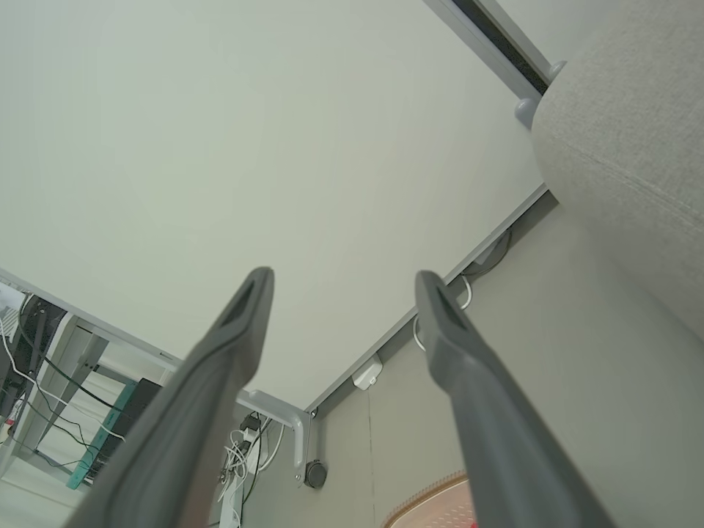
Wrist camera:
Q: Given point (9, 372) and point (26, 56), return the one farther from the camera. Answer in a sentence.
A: Comparing point (9, 372) with point (26, 56), the object at greater depth is point (9, 372).
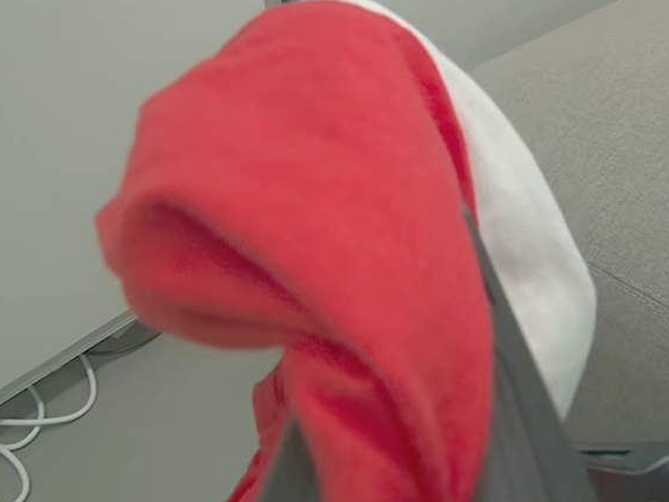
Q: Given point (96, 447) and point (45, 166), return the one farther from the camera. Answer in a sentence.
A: Comparing point (96, 447) with point (45, 166), the object at greater depth is point (96, 447).
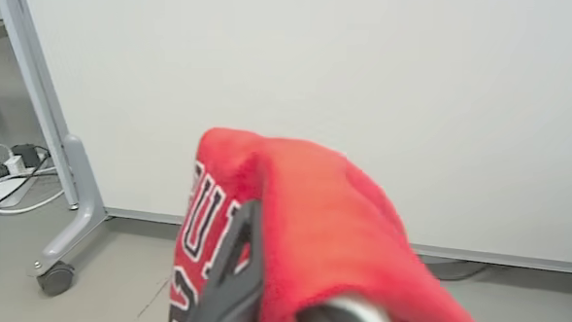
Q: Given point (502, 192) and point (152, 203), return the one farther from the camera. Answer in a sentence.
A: Comparing point (502, 192) with point (152, 203), the object at greater depth is point (152, 203).
